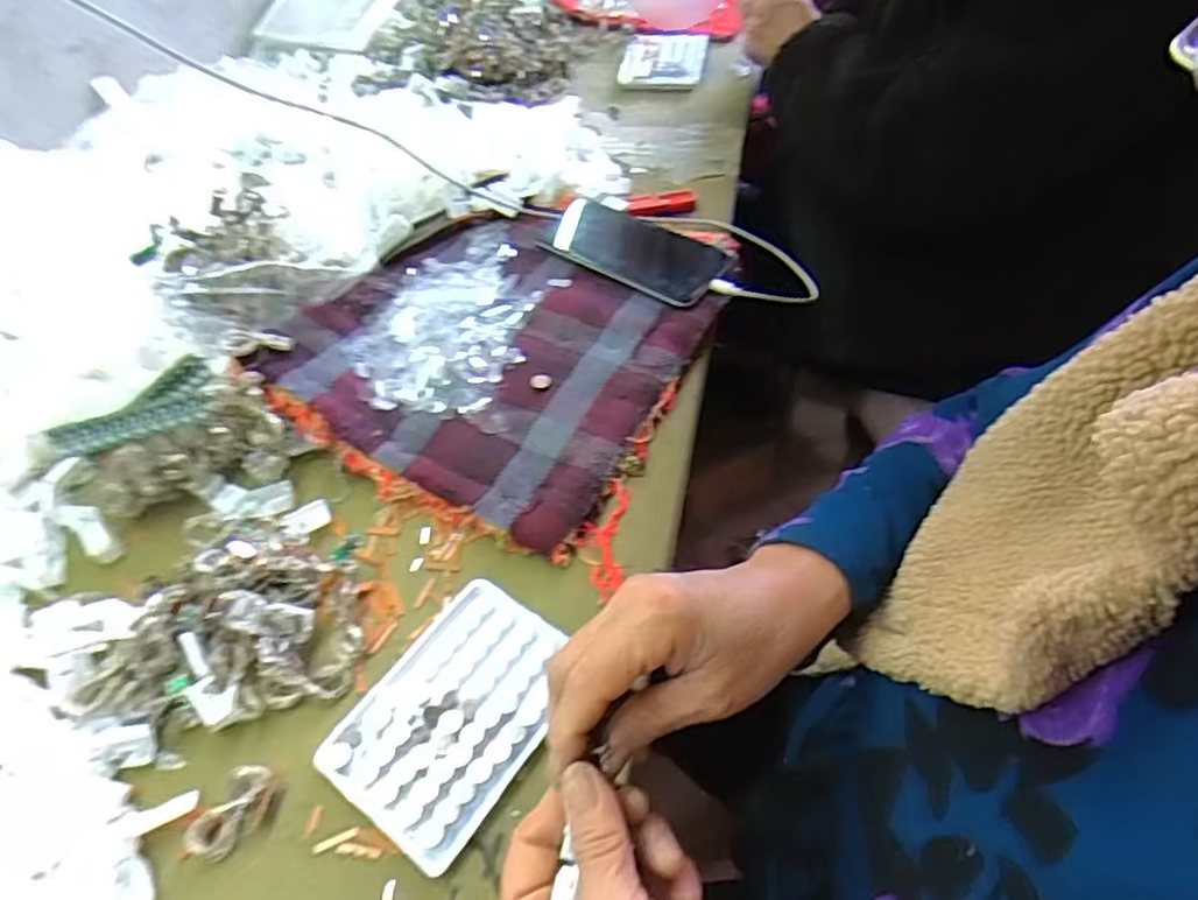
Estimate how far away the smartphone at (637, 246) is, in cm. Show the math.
Edge pixels: (555, 223), (711, 285)
Real size across the line of sight ≈ 14.3 cm
Size in the image = √((711 − 555)² + (285 − 223)²) = 168 px
Focal length ≈ 710 px
Distance from the camera = focal length × real size ÷ size in the image = 710 × 14.3 ÷ 168 = 60.4 cm
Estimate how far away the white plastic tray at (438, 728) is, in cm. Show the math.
Edge pixels: (553, 625), (371, 822)
Real size across the line of sight ≈ 14.5 cm
Size in the image = √((553 − 371)² + (822 − 625)²) = 268 px
Distance from the camera = focal length × real size ÷ size in the image = 710 × 14.5 ÷ 268 = 38.4 cm
